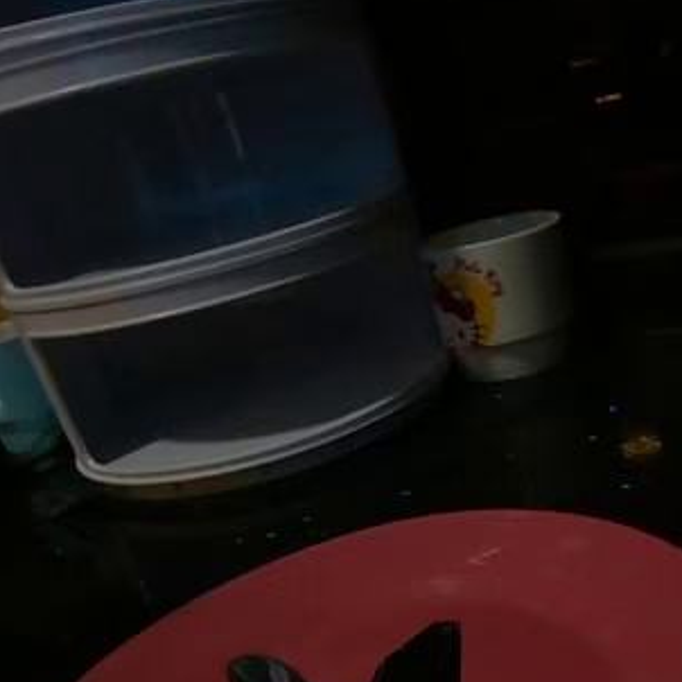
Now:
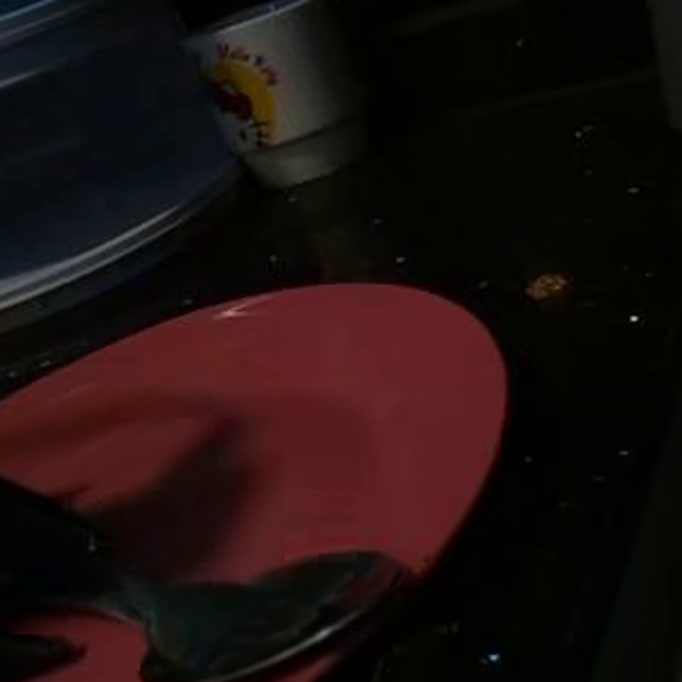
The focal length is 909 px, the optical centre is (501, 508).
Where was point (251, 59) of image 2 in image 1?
[483, 273]
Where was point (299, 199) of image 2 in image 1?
[503, 397]
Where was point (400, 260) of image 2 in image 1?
[624, 487]
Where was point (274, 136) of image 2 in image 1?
[490, 338]
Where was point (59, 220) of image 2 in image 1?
[284, 393]
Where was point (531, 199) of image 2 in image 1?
out of view
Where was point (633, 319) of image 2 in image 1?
out of view
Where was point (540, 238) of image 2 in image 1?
out of view
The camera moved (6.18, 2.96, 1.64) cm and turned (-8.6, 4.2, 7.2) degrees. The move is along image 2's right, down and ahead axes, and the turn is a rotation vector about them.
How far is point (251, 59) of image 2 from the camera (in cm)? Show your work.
In image 1: (483, 273)
Lens distortion: small
Corrected for the turn = (483, 273) rotated by (8.6, -4.2, -7.2) degrees = (373, 128)
Shift in x = 373 − 251 = 122 px
Pixels from centre = 373 − 501 = -128 px
Depth = (focal length × move right − pixels from centre × move ahead) ÷ shift = (909 × 6.18 − (-128) × 1.64) ÷ 122 = (5617.62 − (-209.92)) ÷ 122 = 5827.54 ÷ 122 = 47.8 cm
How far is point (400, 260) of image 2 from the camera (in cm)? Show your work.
In image 1: (624, 487)
Lens distortion: small
Corrected for the turn = (624, 487) rotated by (8.6, -4.2, -7.2) degrees = (546, 339)
Shift in x = 546 − 400 = 146 px
Pixels from centre = 546 − 501 = 45 px
Depth = (focal length × move right − pixels from centre × move ahead) ÷ shift = (909 × 6.18 − 45 × 1.64) ÷ 146 = (5617.62 − 73.8) ÷ 146 = 5543.82 ÷ 146 = 38.0 cm
